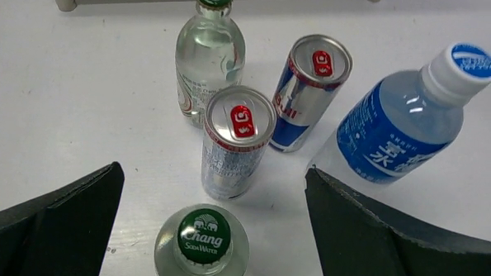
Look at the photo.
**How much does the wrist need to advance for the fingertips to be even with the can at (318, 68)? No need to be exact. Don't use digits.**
One hundred twenty-seven millimetres

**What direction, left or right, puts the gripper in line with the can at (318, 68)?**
Right

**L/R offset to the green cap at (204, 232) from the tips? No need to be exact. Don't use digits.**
Left: four millimetres

